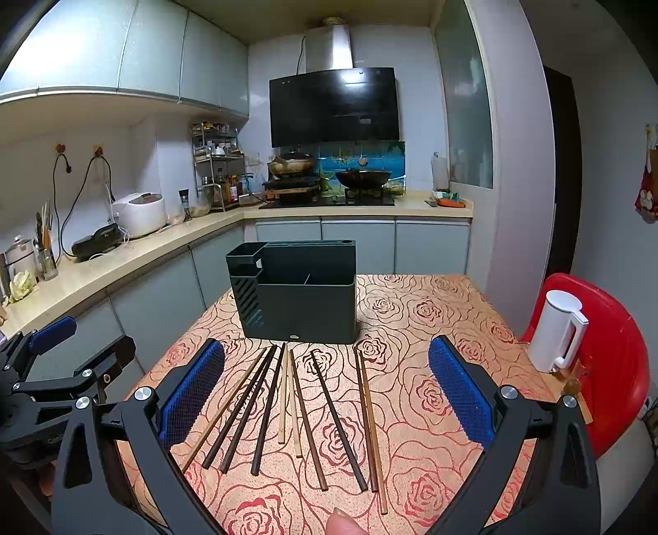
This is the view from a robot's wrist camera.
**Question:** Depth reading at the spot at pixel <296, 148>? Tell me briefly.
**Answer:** I'd say 162.3 cm.

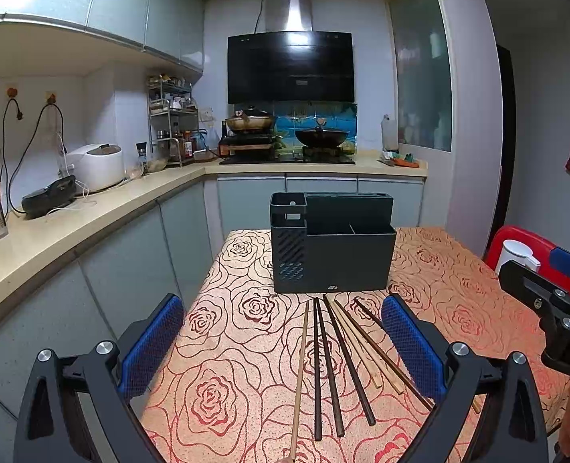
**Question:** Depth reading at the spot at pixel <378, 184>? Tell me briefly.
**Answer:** I'd say 119.0 cm.

